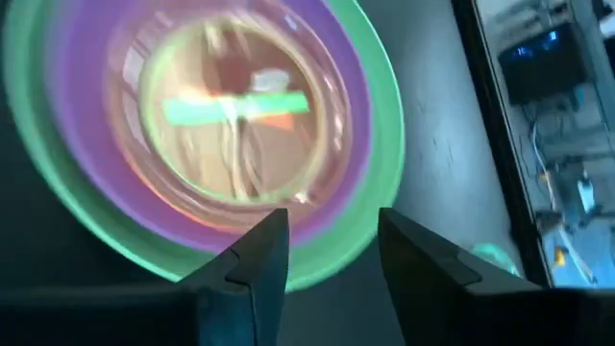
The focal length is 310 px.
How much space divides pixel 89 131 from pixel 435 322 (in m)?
0.162

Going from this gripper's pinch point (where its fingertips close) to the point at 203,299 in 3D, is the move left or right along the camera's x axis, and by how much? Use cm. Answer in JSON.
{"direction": "left", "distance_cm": 2.2}

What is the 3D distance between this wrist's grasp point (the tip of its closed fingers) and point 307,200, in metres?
0.097

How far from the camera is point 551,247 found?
0.452 metres

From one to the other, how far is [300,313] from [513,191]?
390 millimetres

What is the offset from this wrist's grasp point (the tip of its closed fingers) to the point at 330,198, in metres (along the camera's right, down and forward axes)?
(0.005, -0.002, 0.106)

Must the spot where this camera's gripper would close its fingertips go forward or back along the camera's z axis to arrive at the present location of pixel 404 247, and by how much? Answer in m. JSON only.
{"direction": "back", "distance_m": 0.024}

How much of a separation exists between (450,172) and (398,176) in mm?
166

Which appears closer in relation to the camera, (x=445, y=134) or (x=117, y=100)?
(x=117, y=100)

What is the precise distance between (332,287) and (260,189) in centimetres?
11.9

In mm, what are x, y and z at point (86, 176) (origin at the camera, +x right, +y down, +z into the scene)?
(-103, 1, 144)

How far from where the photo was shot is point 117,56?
161mm

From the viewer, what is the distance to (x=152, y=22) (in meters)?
0.174

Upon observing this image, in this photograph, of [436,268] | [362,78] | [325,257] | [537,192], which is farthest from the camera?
[537,192]

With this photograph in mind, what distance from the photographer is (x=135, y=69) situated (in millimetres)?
165

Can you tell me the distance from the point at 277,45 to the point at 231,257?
0.613 feet

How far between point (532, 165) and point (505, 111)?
0.107 meters

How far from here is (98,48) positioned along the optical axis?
155 mm

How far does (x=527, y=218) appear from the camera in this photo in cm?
45.5

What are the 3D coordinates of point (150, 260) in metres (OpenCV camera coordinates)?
(-0.075, 0.042, 0.149)

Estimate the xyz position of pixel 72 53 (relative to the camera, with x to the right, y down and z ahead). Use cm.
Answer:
(-11.3, -5.8, 14.8)

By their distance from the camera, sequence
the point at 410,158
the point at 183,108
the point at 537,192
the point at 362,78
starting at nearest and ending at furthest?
the point at 183,108 → the point at 362,78 → the point at 410,158 → the point at 537,192

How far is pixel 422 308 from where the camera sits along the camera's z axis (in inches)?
3.02

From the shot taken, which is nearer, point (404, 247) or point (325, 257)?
point (404, 247)

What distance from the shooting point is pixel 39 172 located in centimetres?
17.3

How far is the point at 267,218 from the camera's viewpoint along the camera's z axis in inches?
3.64
